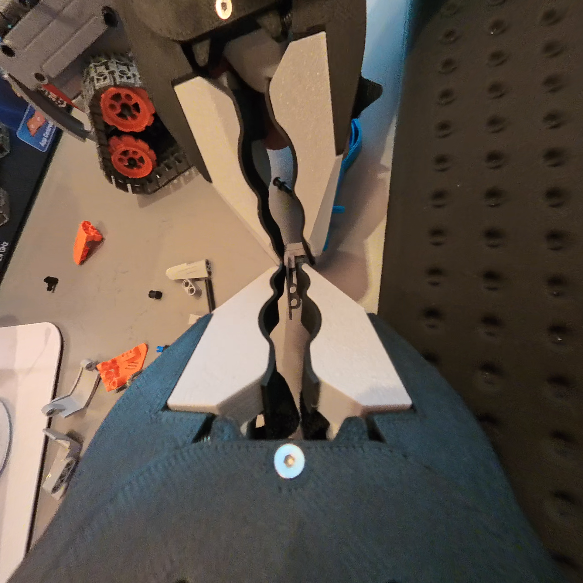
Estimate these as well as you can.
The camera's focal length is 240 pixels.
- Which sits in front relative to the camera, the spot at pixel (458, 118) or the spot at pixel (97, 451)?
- The spot at pixel (97, 451), it seems.
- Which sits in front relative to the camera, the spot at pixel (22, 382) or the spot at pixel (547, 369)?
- The spot at pixel (547, 369), it seems.
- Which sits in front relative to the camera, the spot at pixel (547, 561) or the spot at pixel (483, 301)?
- The spot at pixel (547, 561), it seems.
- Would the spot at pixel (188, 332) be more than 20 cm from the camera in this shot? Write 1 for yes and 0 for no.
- 0
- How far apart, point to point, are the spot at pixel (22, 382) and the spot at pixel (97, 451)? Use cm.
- It comes to 28.9 cm.
